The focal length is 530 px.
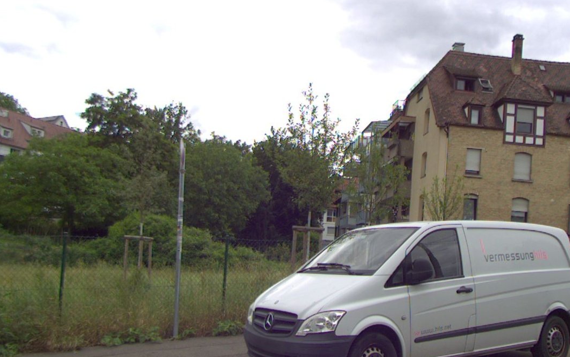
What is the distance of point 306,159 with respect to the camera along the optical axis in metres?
11.8

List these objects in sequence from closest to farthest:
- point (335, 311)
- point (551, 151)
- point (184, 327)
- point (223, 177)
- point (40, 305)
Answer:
point (335, 311) < point (40, 305) < point (184, 327) < point (551, 151) < point (223, 177)

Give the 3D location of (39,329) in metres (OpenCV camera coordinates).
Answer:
(-3.39, 2.00, 7.16)

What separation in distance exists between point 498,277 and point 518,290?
17.0 inches

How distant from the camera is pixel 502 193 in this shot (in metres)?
35.5

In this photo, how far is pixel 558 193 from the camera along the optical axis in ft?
118

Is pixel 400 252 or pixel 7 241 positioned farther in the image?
pixel 7 241

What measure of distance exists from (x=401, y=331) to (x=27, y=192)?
138ft

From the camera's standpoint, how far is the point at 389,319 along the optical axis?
17.9 feet

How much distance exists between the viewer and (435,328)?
574 centimetres

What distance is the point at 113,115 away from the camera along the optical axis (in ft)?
159

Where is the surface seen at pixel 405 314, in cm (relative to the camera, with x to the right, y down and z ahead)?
(129, 140, 558)

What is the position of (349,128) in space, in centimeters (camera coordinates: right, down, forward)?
(148, -109, 1237)

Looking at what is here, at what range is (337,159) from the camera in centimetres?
1225

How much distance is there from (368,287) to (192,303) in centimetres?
396

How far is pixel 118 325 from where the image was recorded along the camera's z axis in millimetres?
7770

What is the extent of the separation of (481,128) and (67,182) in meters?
31.7

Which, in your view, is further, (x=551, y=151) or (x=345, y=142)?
(x=551, y=151)

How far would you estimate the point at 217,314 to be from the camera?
28.3 ft

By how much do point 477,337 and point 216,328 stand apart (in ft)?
13.7

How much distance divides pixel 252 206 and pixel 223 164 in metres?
7.74

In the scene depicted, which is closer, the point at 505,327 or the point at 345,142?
the point at 505,327

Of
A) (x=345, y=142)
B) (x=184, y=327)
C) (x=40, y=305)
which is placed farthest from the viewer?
(x=345, y=142)
